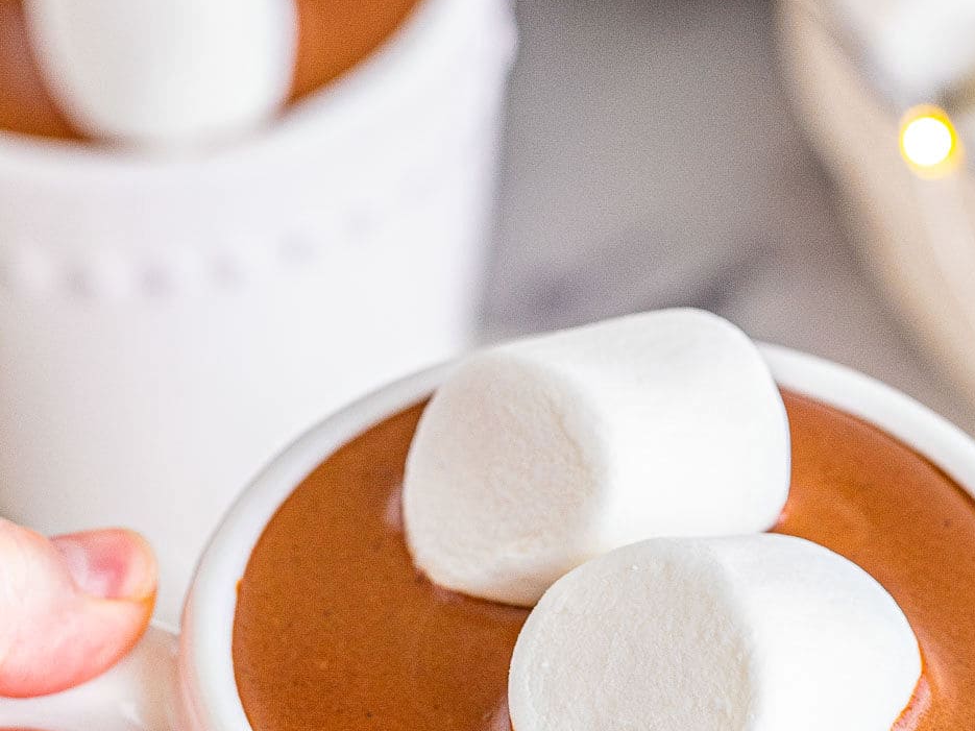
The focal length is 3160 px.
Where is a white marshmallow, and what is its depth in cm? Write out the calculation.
Location: (708, 679)
Opposite edges: (509, 713), (915, 646)
Apparent size = sqrt((915 - 509)**2 + (713 - 646)**2) = 411 px
Actual size ~ 4.0 cm
Depth = focal length * actual size / apparent size = 3160 * 4.0 / 411 = 30.8 cm
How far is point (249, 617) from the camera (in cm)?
33.2
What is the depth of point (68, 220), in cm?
44.0
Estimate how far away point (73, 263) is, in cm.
44.5
